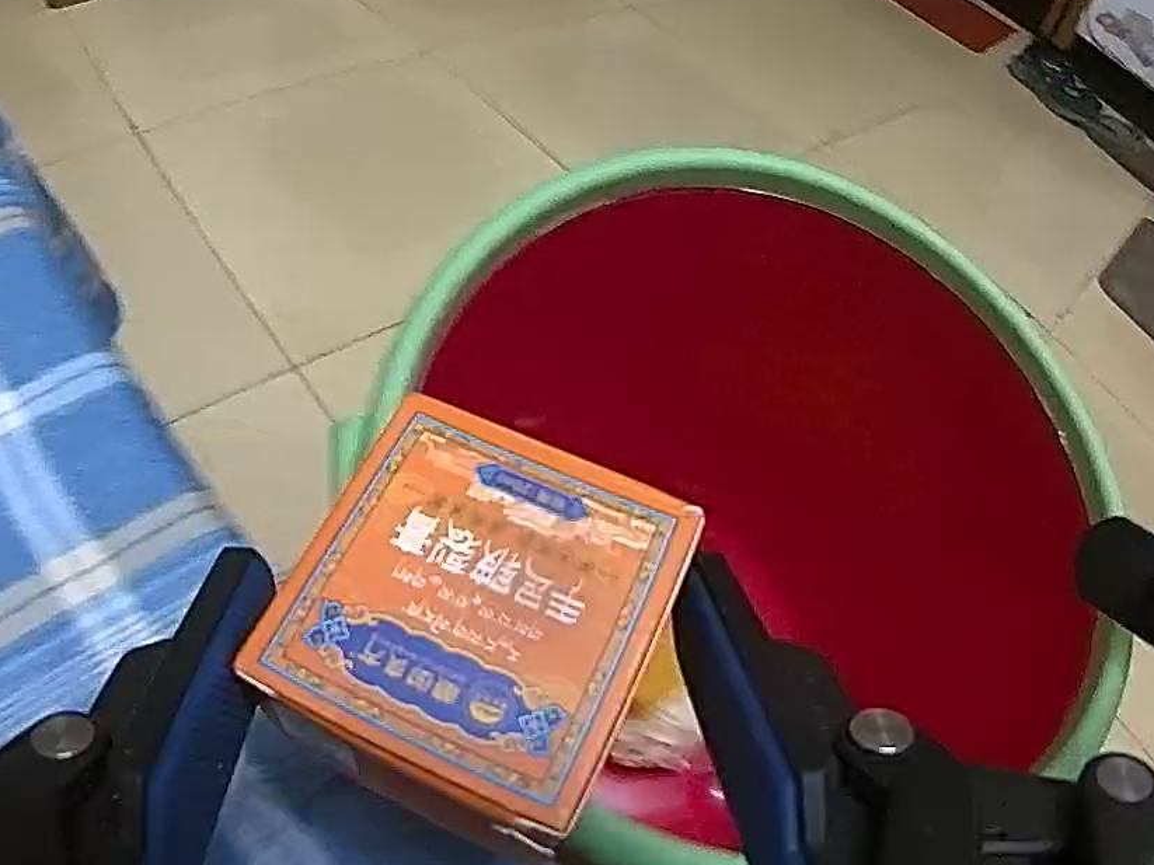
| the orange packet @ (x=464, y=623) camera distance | 9.9 centimeters |
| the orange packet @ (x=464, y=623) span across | 4.3 centimeters |
